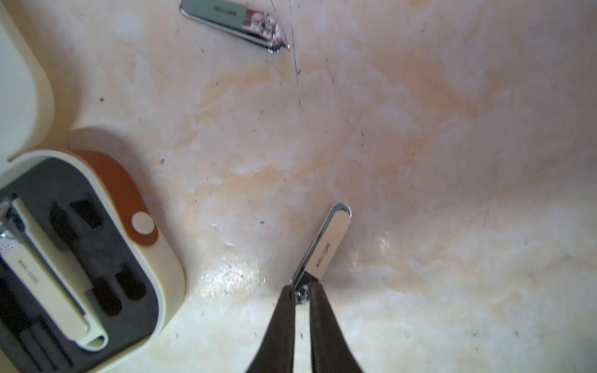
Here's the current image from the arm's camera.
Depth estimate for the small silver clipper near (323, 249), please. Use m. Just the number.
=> 0.124
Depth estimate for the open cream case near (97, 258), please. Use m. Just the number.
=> 0.115
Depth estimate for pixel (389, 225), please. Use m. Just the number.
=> 0.123
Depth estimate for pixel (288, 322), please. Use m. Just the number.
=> 0.075
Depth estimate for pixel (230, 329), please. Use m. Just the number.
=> 0.128
